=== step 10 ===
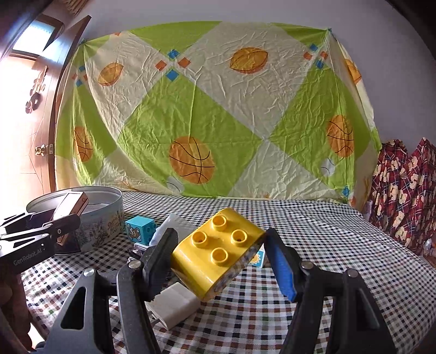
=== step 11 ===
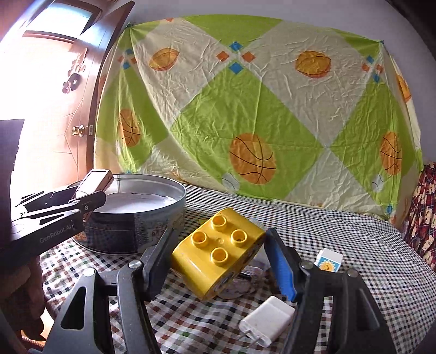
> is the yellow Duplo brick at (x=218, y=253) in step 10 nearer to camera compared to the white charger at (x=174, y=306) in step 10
yes
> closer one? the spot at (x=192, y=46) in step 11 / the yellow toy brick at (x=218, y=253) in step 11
the yellow toy brick at (x=218, y=253) in step 11
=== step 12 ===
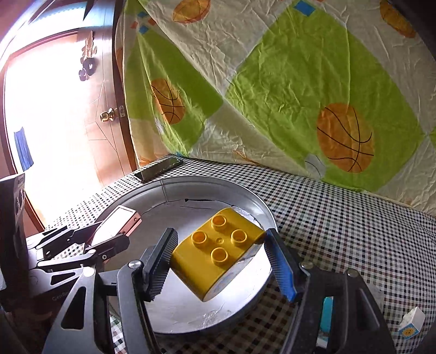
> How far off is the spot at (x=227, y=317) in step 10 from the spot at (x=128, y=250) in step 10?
7.5 inches
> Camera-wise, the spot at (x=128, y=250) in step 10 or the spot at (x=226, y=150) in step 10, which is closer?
the spot at (x=128, y=250) in step 10
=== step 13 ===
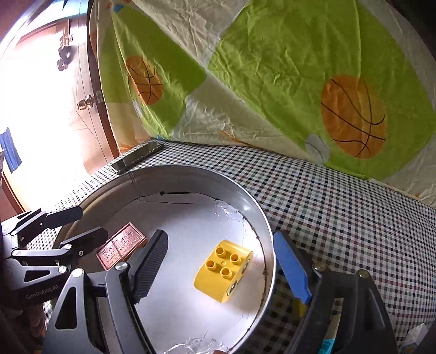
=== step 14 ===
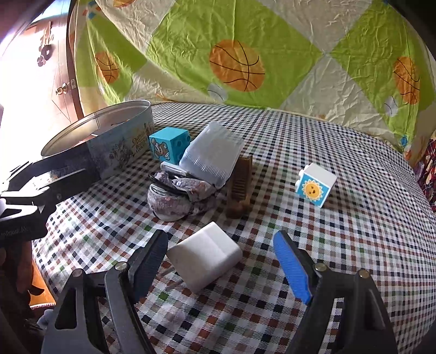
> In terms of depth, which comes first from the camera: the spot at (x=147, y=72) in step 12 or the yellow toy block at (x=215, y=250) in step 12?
the yellow toy block at (x=215, y=250) in step 12
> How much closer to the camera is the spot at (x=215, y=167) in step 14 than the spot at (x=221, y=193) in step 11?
15.3 inches
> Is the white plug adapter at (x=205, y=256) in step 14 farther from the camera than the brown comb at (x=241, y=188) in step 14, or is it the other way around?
the brown comb
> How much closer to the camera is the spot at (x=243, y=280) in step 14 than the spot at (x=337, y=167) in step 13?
7.4 inches
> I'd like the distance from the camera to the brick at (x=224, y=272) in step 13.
5.2 inches
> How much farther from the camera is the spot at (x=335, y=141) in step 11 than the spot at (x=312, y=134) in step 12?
4.4 inches
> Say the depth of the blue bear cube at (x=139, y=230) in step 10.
8.6 inches
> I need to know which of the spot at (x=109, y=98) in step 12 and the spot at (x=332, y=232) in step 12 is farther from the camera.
the spot at (x=109, y=98) in step 12
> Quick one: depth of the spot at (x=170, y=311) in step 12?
6.0 inches
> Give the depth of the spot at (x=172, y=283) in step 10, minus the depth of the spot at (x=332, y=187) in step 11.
-11.4 inches
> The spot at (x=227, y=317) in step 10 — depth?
5.3 inches
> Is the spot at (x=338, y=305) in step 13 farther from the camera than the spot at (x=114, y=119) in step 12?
no
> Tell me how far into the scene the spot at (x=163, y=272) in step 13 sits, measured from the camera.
6.7 inches
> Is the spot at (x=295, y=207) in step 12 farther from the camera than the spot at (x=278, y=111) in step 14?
no
